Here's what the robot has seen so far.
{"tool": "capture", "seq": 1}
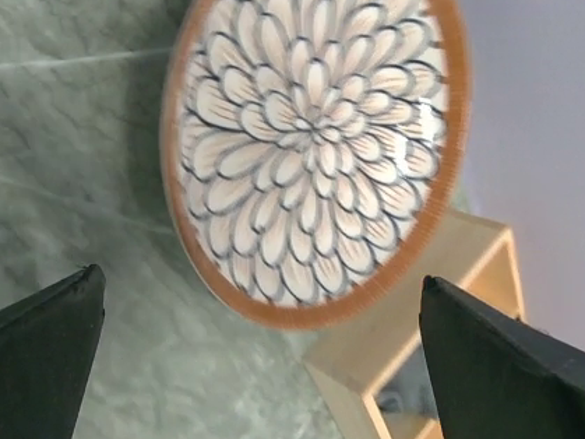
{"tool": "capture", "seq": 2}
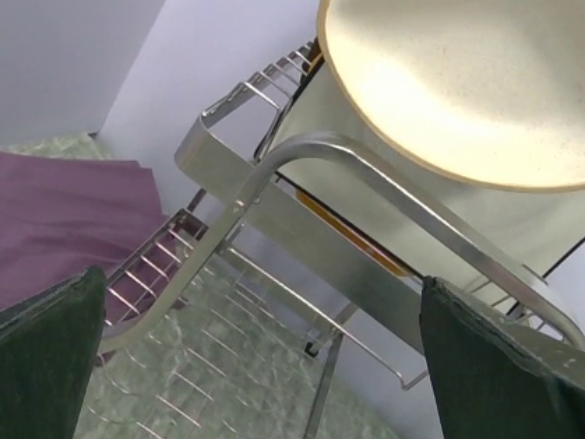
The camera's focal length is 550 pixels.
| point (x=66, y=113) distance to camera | 784 mm |
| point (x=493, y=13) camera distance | 243 mm |
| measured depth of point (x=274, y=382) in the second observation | 712 mm |
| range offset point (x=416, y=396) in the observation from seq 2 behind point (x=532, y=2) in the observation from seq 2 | 544 mm |
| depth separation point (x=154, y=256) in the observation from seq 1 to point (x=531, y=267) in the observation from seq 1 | 174 mm |
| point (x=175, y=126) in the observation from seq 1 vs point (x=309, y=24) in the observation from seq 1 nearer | Point (x=175, y=126) in the observation from seq 1 |
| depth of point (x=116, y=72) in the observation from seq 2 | 809 mm |
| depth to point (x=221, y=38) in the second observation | 759 mm |
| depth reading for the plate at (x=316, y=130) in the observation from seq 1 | 302 mm |
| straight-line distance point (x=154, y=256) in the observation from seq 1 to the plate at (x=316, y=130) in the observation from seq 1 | 112 mm |
